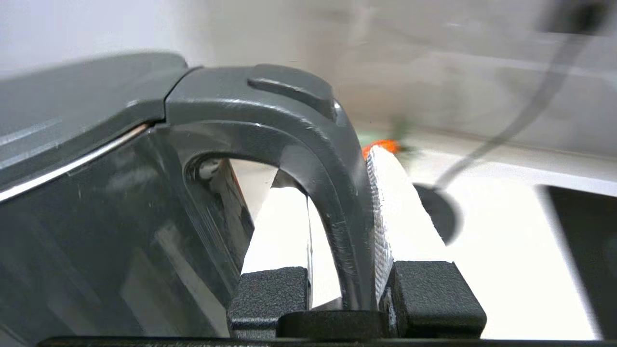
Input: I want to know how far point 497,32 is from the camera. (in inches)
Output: Roughly 20.8 inches
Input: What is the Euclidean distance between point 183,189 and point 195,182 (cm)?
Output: Roughly 0.4 centimeters
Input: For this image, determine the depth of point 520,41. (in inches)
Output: Roughly 20.7 inches
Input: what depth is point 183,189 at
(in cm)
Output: Roughly 10.3 centimeters
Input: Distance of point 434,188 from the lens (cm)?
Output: Roughly 61.7 centimeters
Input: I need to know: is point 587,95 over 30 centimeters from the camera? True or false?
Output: True
